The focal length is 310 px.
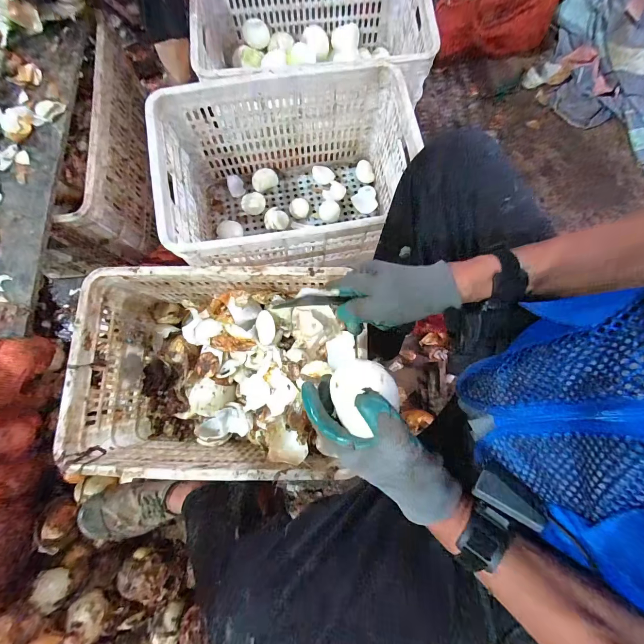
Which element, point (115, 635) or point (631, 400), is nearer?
point (631, 400)

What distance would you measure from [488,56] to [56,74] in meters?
1.227

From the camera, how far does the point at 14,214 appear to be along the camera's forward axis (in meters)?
0.586

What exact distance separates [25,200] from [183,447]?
0.569 meters

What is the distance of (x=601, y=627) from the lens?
26.0cm

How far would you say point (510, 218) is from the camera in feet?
3.121

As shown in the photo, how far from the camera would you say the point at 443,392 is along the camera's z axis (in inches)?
29.87

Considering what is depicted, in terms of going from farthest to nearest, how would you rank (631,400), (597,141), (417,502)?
(597,141) > (417,502) > (631,400)

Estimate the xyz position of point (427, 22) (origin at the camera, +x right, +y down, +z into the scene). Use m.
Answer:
(0.235, -0.668, 0.695)

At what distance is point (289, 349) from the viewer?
2.005 feet

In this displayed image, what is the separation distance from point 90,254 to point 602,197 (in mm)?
1411

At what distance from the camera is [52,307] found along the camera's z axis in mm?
860

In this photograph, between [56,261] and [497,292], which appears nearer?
[497,292]

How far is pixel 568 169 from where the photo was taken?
0.936 meters

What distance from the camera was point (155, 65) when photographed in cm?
105.0

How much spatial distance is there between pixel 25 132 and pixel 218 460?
74.7 centimetres

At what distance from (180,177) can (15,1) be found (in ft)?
1.493

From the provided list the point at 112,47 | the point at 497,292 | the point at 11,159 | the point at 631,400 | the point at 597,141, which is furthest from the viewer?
the point at 597,141

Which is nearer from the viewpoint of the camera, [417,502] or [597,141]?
[417,502]

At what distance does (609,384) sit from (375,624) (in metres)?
0.339

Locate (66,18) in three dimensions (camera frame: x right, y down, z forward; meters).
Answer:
(-0.546, -0.650, 0.666)

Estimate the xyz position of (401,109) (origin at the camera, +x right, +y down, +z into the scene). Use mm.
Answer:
(166, -442, 647)

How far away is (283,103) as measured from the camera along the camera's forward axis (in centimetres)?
71.8
